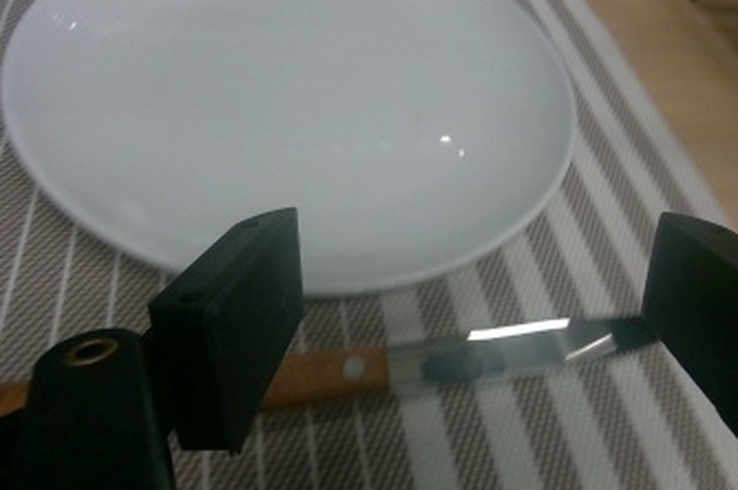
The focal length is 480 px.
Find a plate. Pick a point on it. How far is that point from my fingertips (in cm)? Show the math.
Where the fingertips would meet: at (471, 257), depth ≈ 11.4 cm
Plate: at (230, 89), depth ≈ 18.7 cm
Ahead = object depth − fingertip depth = 18.7 − 11.4 = 7.3 cm
Right of the fingertips ≈ -8.8 cm
Down from the fingertips ≈ -6.1 cm
Distance = √(ahead² + right² + down²) = √(7.3² + (-8.8)² + (-6.1)²) = 13.0 cm
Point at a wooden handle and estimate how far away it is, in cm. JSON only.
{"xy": [328, 374], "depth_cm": 12.5}
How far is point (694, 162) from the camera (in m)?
0.22
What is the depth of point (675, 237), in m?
0.09
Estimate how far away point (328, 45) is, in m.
0.21
